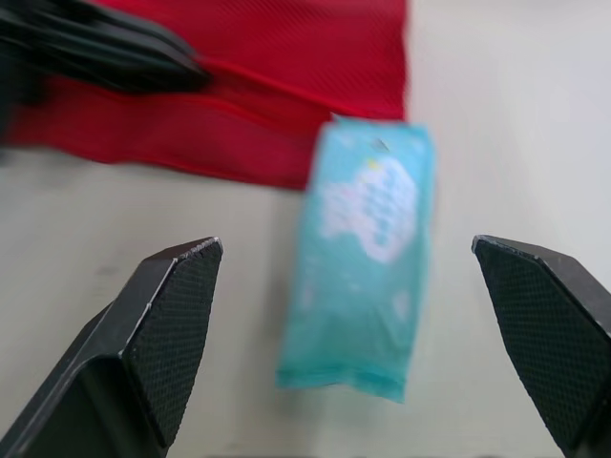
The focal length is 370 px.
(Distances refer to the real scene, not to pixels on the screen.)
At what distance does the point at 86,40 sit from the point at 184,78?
42 millimetres

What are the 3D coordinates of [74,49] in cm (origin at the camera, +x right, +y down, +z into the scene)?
(-10.0, -7.7, 15.8)

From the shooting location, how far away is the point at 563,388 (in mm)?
66

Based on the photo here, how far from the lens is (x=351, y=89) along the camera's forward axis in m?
0.182

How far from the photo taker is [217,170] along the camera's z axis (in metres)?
0.153

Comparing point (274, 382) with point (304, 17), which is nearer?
point (274, 382)

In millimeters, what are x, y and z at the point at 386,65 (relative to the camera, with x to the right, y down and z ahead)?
(41, -85, 192)

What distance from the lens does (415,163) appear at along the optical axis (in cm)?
14.9

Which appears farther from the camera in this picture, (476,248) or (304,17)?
(304,17)

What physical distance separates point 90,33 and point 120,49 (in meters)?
0.012

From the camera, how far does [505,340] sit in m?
0.087

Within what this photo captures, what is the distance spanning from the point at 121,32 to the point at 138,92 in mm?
26

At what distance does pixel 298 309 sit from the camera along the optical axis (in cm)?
11.8

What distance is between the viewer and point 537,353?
0.073 metres

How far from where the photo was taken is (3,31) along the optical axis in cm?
14.5

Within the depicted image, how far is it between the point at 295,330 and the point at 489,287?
0.057 metres

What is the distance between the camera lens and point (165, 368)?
2.58 inches

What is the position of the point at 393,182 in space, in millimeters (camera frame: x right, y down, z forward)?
(33, -18, 143)

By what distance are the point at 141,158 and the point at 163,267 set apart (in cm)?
10.1

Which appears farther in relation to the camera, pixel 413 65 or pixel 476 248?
pixel 413 65
